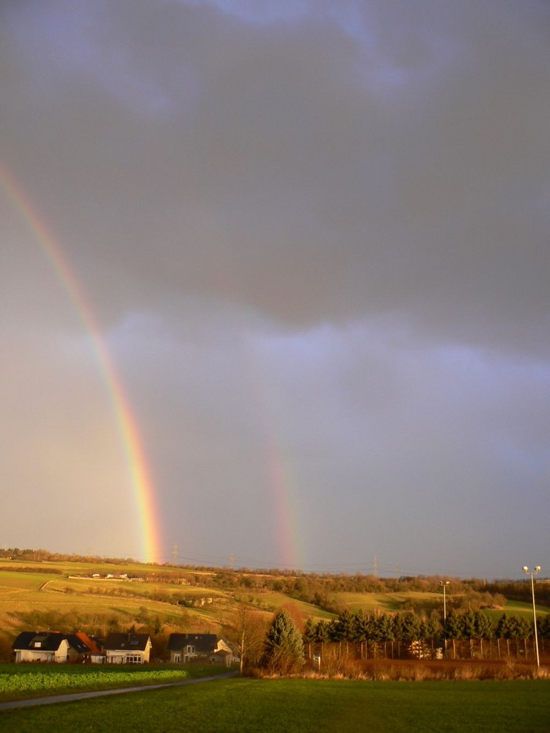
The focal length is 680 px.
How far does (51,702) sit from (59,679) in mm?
14003

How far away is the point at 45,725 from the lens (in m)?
22.0

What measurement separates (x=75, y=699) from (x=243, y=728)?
661 inches

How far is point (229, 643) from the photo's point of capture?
73.4m

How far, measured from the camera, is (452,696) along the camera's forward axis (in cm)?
3631

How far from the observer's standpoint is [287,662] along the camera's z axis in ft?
195

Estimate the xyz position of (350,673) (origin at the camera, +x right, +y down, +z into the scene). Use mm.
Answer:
(6279, 25450, 56000)

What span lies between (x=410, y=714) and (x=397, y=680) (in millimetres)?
27146

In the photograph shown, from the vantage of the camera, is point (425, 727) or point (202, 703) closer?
point (425, 727)

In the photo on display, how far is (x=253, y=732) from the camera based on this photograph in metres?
20.7

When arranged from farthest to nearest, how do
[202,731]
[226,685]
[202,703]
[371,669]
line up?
[371,669] > [226,685] > [202,703] > [202,731]

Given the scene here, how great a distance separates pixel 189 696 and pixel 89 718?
41.6 feet

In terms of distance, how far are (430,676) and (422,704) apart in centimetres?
2290

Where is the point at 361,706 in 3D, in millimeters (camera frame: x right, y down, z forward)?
(3843, 15158, 30188)

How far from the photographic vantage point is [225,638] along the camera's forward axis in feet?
258

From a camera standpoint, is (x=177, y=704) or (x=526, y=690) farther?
(x=526, y=690)

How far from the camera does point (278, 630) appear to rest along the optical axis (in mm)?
61000

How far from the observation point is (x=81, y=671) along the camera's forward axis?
5916 centimetres

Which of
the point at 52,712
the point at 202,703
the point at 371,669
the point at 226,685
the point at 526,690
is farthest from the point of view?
the point at 371,669

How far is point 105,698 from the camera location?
35562 mm

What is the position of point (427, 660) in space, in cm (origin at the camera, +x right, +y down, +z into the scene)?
(1787, 3433, 7912)

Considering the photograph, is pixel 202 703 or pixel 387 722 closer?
pixel 387 722

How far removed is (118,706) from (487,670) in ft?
111
